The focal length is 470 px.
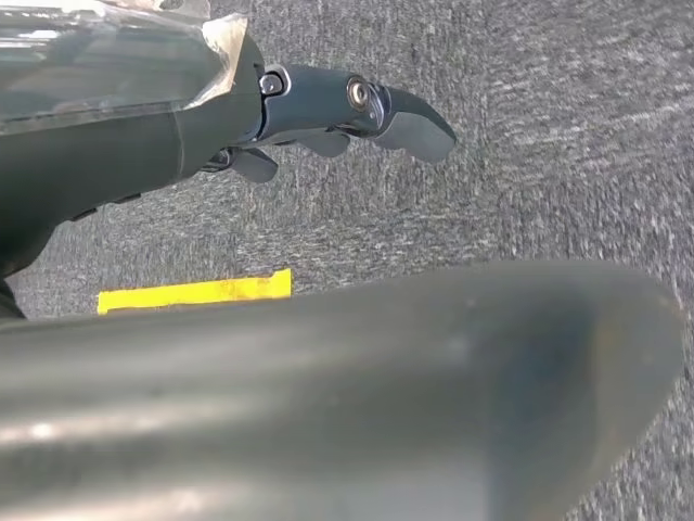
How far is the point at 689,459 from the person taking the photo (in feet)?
1.17

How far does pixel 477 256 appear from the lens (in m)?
0.45

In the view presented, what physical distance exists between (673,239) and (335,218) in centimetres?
32.0

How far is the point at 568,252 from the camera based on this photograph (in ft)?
1.36

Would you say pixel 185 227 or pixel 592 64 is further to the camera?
pixel 185 227

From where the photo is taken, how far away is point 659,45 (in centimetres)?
39.2

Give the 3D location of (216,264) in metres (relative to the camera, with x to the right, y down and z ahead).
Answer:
(-0.178, 0.005, 0.635)

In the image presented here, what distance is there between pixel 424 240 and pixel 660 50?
0.25m

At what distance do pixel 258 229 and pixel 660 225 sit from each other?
426mm

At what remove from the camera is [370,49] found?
0.54 meters

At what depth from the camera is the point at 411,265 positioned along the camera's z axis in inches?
19.23

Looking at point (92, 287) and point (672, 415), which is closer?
point (672, 415)

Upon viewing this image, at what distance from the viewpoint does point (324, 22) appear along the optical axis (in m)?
0.57

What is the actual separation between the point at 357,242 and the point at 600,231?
0.24m

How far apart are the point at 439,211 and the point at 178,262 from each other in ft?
1.29

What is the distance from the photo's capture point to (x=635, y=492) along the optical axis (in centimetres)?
37.1

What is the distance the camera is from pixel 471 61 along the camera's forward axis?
1.560 ft

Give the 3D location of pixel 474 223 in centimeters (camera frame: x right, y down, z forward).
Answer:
(12.3, -3.6, 45.9)

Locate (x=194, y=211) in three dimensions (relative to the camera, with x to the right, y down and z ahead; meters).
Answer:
(-0.218, -0.070, 0.666)

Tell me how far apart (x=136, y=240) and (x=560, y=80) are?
61.8 centimetres

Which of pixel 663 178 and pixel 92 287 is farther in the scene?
pixel 92 287
